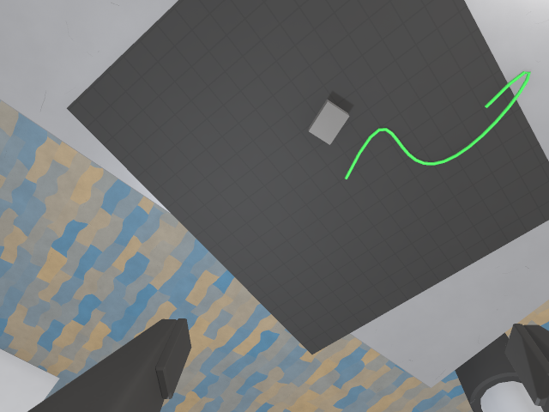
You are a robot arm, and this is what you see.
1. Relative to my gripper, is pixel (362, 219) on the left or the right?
Right.
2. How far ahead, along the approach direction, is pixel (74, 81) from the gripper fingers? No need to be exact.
0.29m.
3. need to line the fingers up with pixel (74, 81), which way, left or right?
Left.
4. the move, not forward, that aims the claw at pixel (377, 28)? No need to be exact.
Right by 0.04m / up by 0.07m.
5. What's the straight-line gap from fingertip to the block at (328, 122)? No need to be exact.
0.27m.
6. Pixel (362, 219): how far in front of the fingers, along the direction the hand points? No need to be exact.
0.28m.
